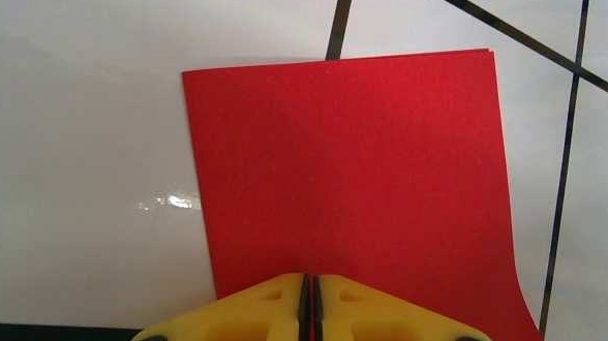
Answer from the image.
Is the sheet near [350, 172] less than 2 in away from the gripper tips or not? Yep.
